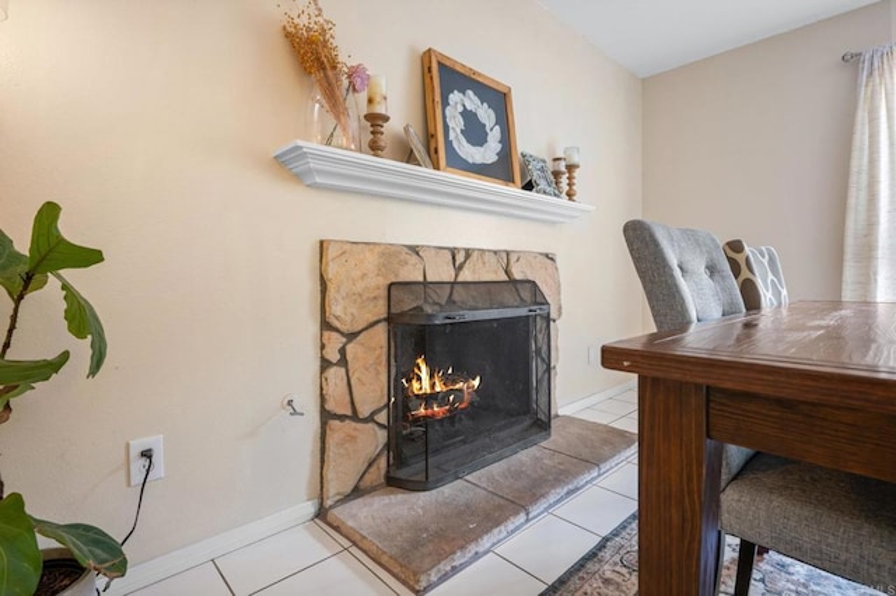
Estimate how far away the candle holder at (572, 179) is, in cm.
260.2
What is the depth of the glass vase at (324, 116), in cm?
155.3
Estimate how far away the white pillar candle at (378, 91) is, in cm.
160.1
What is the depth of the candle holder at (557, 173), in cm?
255.3
